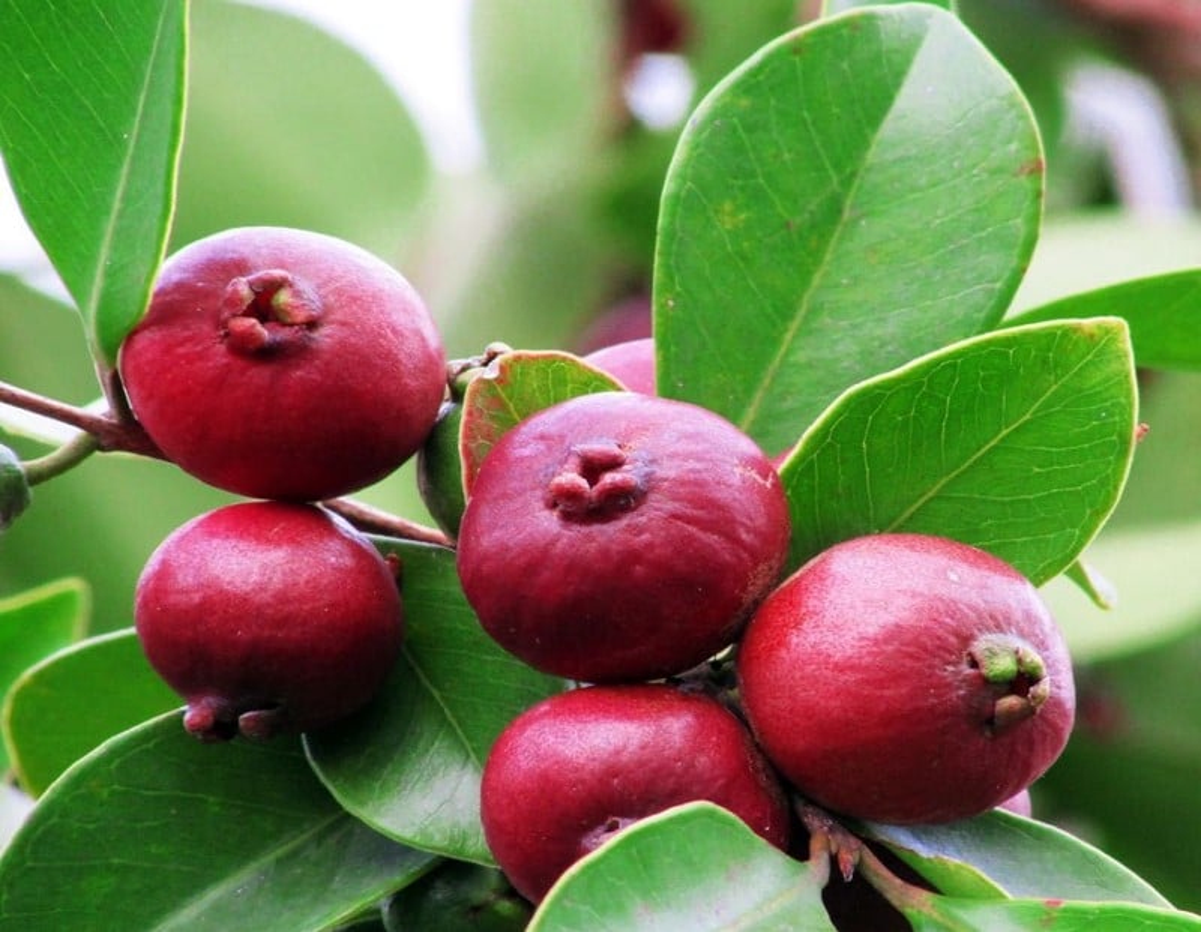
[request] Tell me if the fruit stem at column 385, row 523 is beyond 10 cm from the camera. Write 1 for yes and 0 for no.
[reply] 1
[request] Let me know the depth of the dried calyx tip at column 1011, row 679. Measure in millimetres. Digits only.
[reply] 211
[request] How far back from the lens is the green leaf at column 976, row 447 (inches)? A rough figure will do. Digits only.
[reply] 9
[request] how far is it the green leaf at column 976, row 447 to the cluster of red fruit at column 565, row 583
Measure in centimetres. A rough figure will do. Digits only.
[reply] 4
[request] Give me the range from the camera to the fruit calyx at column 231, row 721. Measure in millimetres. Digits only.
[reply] 230
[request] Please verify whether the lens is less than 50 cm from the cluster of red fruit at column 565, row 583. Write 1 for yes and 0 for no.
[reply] 1
